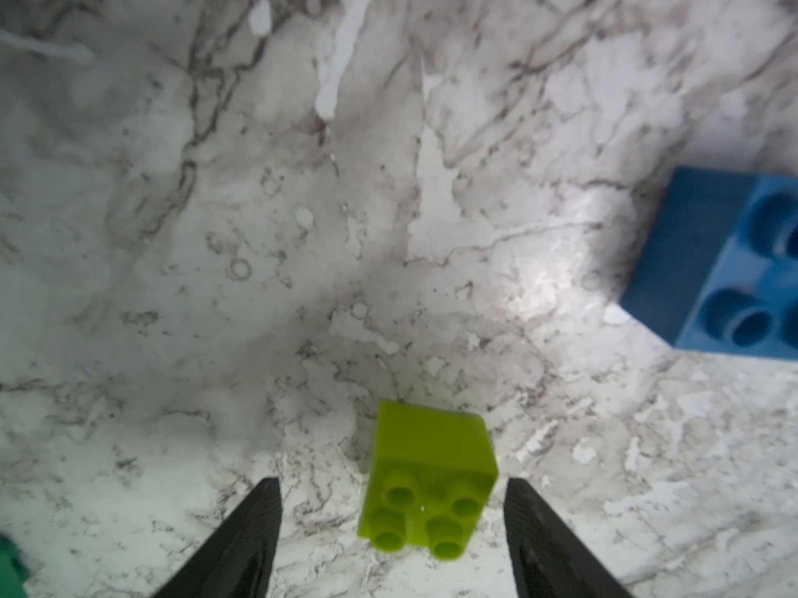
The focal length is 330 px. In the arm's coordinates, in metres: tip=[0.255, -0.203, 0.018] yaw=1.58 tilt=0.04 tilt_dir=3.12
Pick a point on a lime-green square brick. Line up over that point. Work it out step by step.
Lime-green square brick: pixel (434, 474)
Going straight down, the gripper lands at: (387, 494)
Error right in the image ≈ 0.011 m
Error up in the image ≈ 0.017 m
Image right, in the arm's axes = (cos(yaw), sin(yaw)) = (cos(1.58), sin(1.58)) = (-0.009, 1.000)
Image up, in the arm's axes = (-sin(yaw), cos(yaw)) = (-1.000, -0.009)
Move = error right · image right + error up · image up = 0.011 · (-0.009, 1.000) + 0.017 · (-1.000, -0.009) = (-0.017, 0.011) m
Goal = tip + move = (0.255, -0.203) + (-0.017, 0.011) = (0.238, -0.192) m
Distance to move = √((-0.017)² + 0.011²) = 0.02025 m
Lined up to begin with (within 0.02 m)? 0.02025 ≥ 0.02, so no
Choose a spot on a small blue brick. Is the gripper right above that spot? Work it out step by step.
Small blue brick: pixel (743, 279)
Going straight down, the gripper lands at: (387, 494)
Error right in the image ≈ 0.069 m
Error up in the image ≈ 0.063 m
Image right, in the arm's axes = (cos(yaw), sin(yaw)) = (cos(1.58), sin(1.58)) = (-0.009, 1.000)
Image up, in the arm's axes = (-sin(yaw), cos(yaw)) = (-1.000, -0.009)
Move = error right · image right + error up · image up = 0.069 · (-0.009, 1.000) + 0.063 · (-1.000, -0.009) = (-0.064, 0.068) m
Goal = tip + move = (0.255, -0.203) + (-0.064, 0.068) = (0.191, -0.135) m
Distance to move = √((-0.064)² + 0.068²) = 0.093 m
Lined up (within 0.02 m)? 0.093 ≥ 0.02, so no
